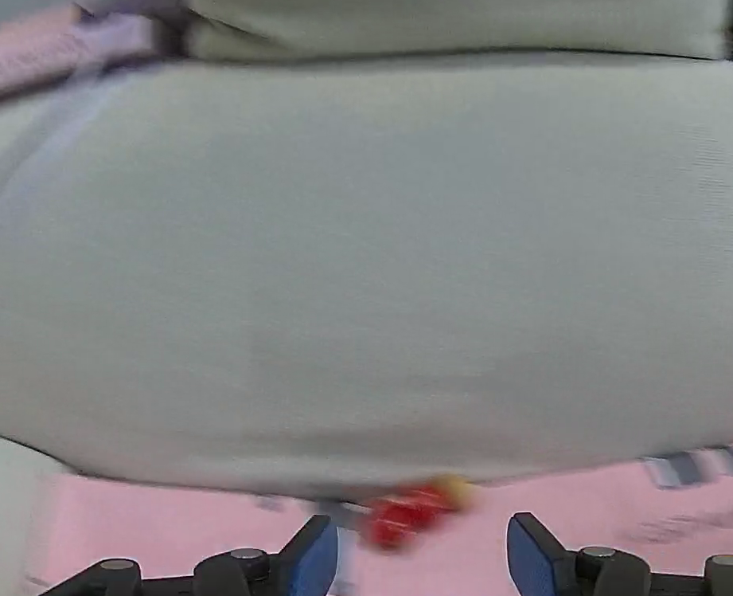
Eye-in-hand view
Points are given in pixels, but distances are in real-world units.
Input: What distance separates point (x=57, y=374) from point (x=704, y=171)? Roughly is fine.
Output: 47 centimetres.
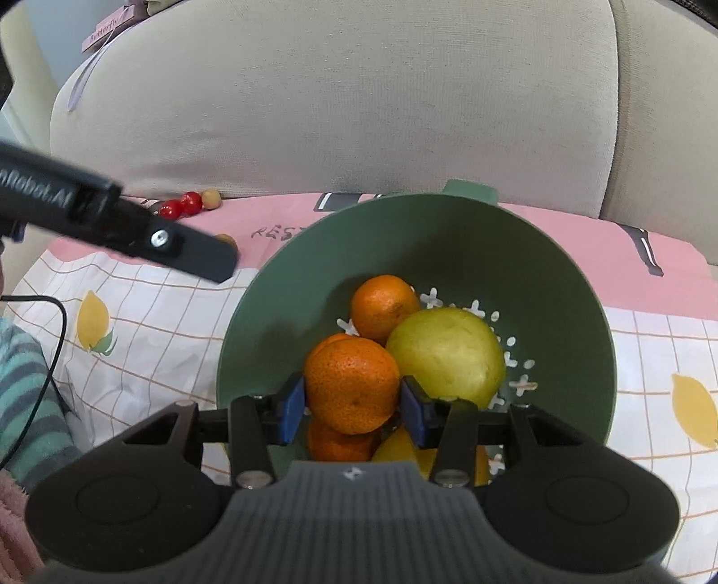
Input: What distance separates point (x=264, y=311) from point (x=343, y=187)? Roughly is fine.
Output: 20 centimetres.
